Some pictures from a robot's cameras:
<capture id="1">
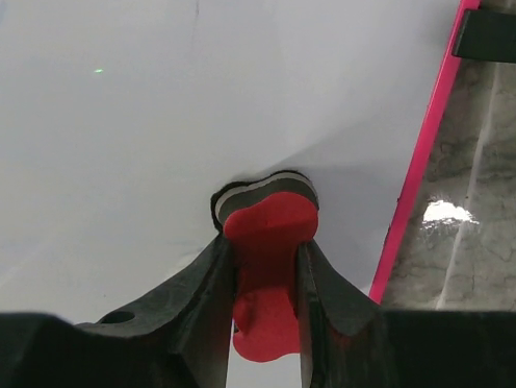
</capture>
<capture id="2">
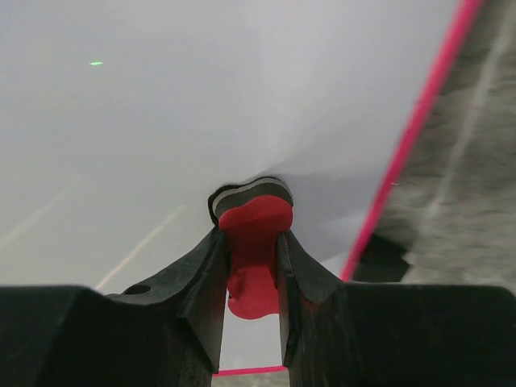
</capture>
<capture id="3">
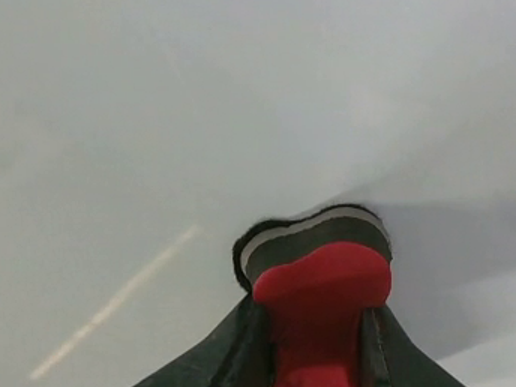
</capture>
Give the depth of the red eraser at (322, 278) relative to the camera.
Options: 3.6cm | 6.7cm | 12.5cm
12.5cm
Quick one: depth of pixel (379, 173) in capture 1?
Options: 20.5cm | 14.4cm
14.4cm
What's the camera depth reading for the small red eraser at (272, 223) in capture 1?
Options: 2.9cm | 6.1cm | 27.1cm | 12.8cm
12.8cm
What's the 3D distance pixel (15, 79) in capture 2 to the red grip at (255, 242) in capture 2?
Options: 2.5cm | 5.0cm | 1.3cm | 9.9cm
9.9cm
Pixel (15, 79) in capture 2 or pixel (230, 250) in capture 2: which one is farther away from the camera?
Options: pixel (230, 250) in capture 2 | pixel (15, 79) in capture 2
pixel (230, 250) in capture 2
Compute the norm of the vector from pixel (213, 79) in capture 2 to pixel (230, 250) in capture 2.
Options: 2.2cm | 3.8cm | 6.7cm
6.7cm
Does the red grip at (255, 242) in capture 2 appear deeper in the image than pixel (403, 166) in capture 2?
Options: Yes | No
No
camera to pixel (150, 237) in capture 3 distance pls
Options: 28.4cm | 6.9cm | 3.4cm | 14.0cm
14.0cm
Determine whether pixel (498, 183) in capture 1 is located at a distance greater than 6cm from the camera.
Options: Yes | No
Yes
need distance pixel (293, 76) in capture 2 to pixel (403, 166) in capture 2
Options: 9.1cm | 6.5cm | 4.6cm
9.1cm
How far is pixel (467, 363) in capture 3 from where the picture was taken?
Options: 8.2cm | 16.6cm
16.6cm
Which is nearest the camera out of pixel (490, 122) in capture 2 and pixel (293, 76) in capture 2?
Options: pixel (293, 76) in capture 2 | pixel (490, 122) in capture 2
pixel (293, 76) in capture 2
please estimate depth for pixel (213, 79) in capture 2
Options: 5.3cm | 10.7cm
10.7cm
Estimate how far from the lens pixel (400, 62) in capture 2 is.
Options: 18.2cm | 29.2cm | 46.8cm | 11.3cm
11.3cm
